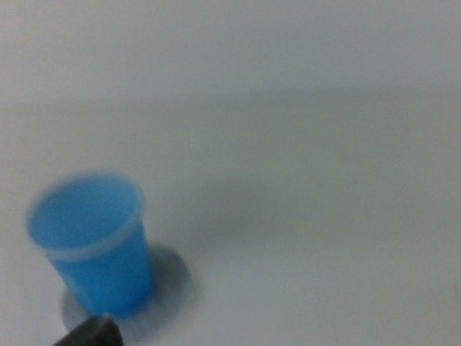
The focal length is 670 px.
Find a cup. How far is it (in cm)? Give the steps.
Location: (82, 224)
Edge pixels: (45, 253), (146, 240)
Apparent size = sqrt((146 - 45)^2 + (253 - 240)^2) = 102 px
Real size: about 5.9 cm
Depth = focal length * real size / apparent size = 670 * 5.9 / 102 = 38.8 cm
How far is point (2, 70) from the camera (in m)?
0.617
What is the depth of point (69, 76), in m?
0.618
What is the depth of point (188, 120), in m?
0.623
